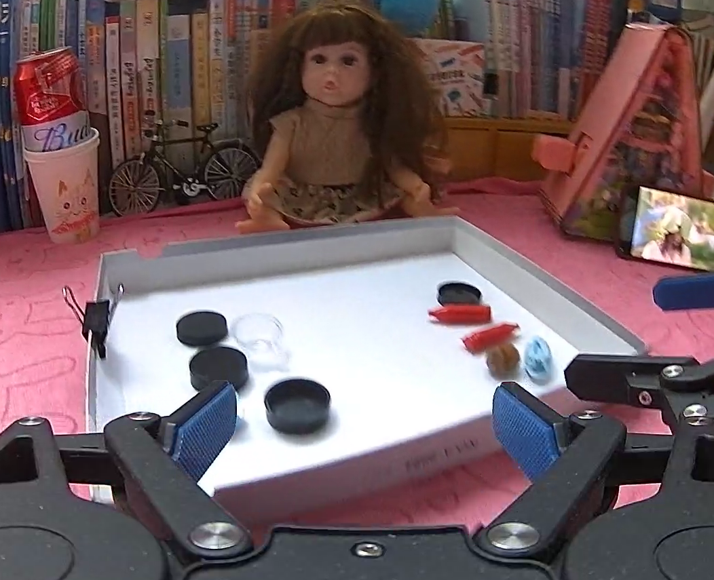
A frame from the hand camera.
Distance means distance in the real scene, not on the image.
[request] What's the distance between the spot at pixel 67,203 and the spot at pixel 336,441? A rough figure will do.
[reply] It comes to 34 centimetres.
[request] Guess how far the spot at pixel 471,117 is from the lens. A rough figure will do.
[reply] The camera is 61 centimetres from the spot at pixel 471,117.
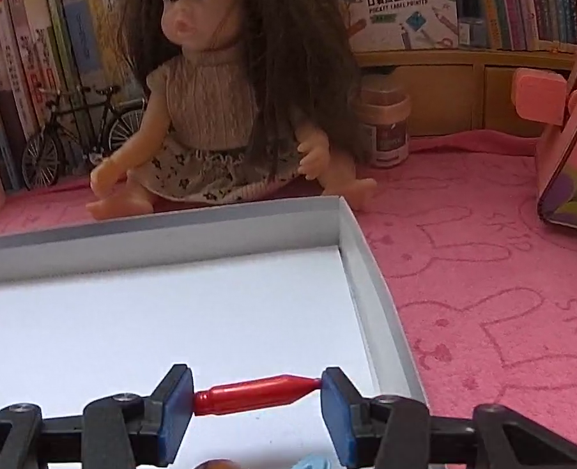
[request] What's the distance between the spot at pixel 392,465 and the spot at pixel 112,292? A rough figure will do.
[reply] It comes to 23 centimetres.
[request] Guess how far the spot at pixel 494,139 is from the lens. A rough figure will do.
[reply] The camera is 42 centimetres from the spot at pixel 494,139.
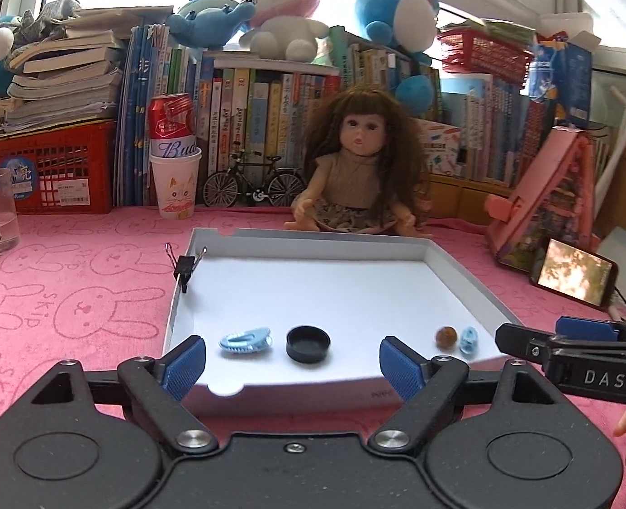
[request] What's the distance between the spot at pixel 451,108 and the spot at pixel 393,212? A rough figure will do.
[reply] It comes to 29 centimetres.
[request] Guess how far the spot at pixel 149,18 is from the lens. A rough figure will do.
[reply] The camera is 40 centimetres from the spot at pixel 149,18.
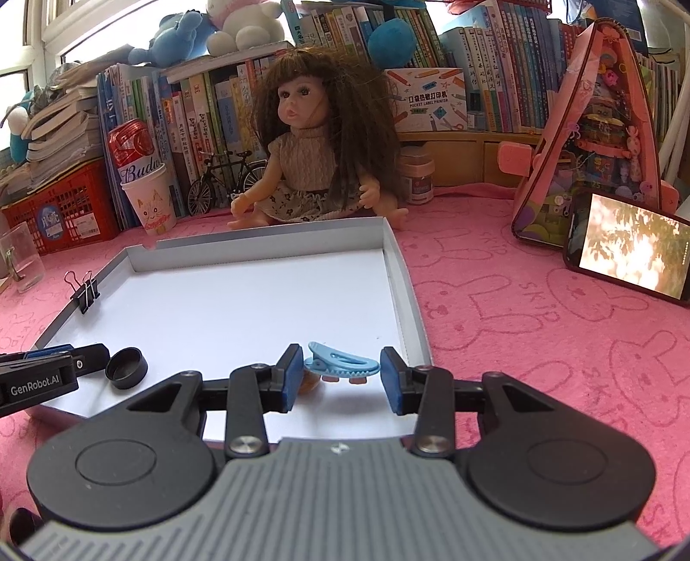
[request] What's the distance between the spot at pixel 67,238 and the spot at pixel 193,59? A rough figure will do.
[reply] It comes to 43 centimetres.
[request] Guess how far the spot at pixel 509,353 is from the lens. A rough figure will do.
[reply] The camera is 19 centimetres from the spot at pixel 509,353.
